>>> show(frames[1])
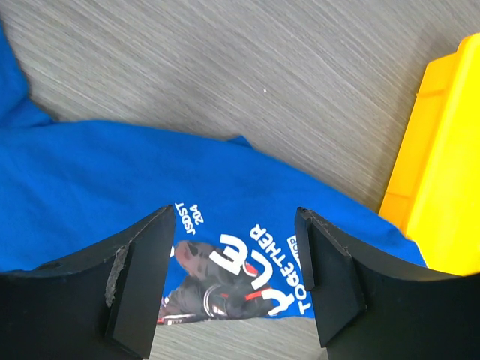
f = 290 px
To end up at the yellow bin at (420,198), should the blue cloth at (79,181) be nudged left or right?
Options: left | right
right

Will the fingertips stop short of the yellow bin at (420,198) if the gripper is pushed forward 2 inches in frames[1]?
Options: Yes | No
Yes

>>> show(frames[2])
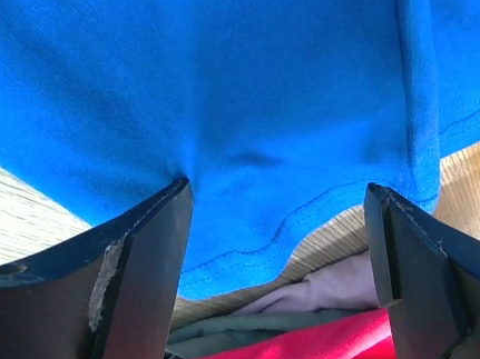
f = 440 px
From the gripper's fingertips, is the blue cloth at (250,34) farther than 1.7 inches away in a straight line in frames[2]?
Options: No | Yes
Yes

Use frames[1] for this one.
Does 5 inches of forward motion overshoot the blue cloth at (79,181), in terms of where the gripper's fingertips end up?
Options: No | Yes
Yes

